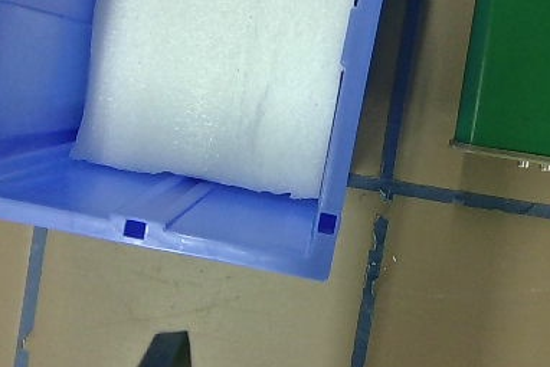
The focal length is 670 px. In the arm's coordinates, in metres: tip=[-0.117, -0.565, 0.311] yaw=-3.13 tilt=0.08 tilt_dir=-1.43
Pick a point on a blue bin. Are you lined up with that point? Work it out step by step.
Blue bin: at (12, 171)
Spot straight below the gripper: (360, 173)
Offset right in the picture ≈ -0.198 m
Offset up in the picture ≈ 0.015 m
Picture right, in the arm's axes = (cos(yaw), sin(yaw)) = (cos(-3.13), sin(-3.13)) = (-1.000, -0.012)
Picture up, in the arm's axes = (-sin(yaw), cos(yaw)) = (0.012, -1.000)
Move = offset right · picture right + offset up · picture up = -0.198 · (-1.000, -0.012) + 0.015 · (0.012, -1.000) = (0.198, -0.013) m
New position = tip + move = (-0.117, -0.565) + (0.198, -0.013) = (0.081, -0.578) m
Distance to move = √(0.198² + (-0.013)²) = 0.198 m
Lined up (within 0.02 m)? 0.198 ≥ 0.02, so no
